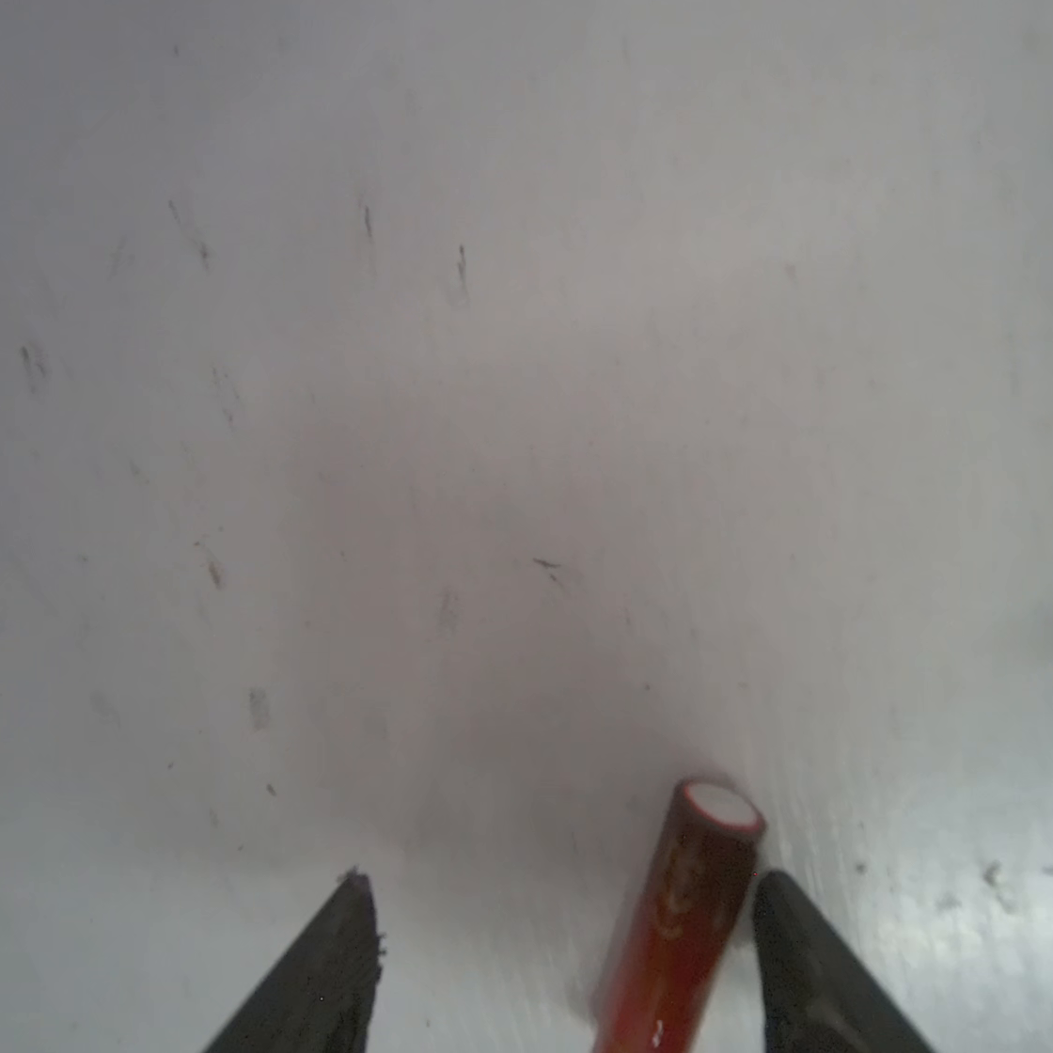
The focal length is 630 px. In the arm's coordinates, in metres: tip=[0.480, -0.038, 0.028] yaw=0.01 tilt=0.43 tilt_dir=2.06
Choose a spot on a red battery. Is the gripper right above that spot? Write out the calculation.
Red battery: at (702, 867)
Going straight down, the gripper lands at: (525, 830)
Gap right in the picture ≈ 0.027 m
Gap up in the picture ≈ 0.005 m (measured parallel to the ground, though from here the point appears below the landing spot)
Picture right, in the arm's axes = (cos(yaw), sin(yaw)) = (cos(0.01), sin(0.01)) = (1.000, 0.010)
Picture up, in the arm's axes = (-sin(yaw), cos(yaw)) = (-0.010, 1.000)
Move = gap right * picture right + gap up * picture up = 0.027 * (1.000, 0.010) + 0.005 * (-0.010, 1.000) = (0.027, 0.005) m
Target = tip + move = (0.480, -0.038) + (0.027, 0.005) = (0.507, -0.033) m
Length of the move = sqrt(0.027^2 + 0.005^2) = 0.027 m
Lined up (within 0.02 m)? 0.027 >= 0.02, so no
